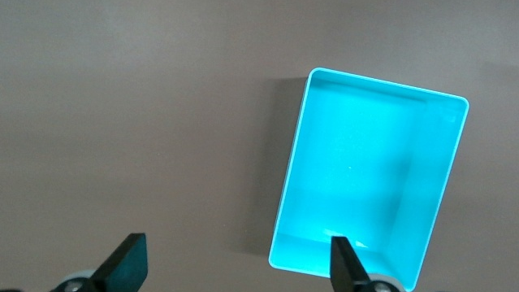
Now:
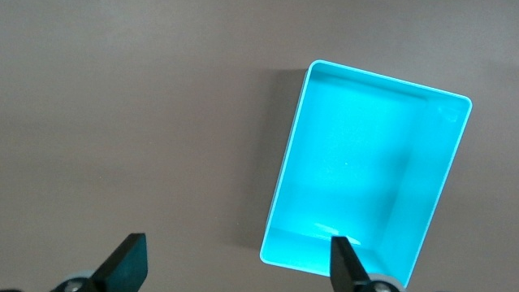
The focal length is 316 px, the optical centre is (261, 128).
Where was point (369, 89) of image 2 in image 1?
[368, 95]
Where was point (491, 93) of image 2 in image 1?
[489, 94]
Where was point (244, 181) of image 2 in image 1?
[250, 189]
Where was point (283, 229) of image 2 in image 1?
[290, 235]
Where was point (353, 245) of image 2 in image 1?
[358, 247]
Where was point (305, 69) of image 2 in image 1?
[306, 77]
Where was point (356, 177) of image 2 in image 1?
[360, 181]
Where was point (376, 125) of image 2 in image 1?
[377, 129]
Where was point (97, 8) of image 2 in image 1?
[104, 27]
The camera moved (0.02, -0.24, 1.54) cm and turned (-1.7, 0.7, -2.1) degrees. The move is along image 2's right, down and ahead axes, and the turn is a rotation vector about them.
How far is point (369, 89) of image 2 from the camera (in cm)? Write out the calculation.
Same point in image 1: (368, 95)
Lens distortion: small
With the camera's turn undone = (368, 95) rotated by (1.7, -0.7, 2.1) degrees = (365, 90)
Parallax in x = 365 − 369 = -4 px, too small to triangulate
Depth ≈ 54.5 cm
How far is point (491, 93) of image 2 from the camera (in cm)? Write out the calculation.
Same point in image 1: (489, 94)
Lens distortion: small
With the camera's turn undone = (489, 94) rotated by (1.7, -0.7, 2.1) degrees = (485, 93)
Parallax in x = 485 − 491 = -6 px, too small to triangulate
Depth ≈ 54.3 cm
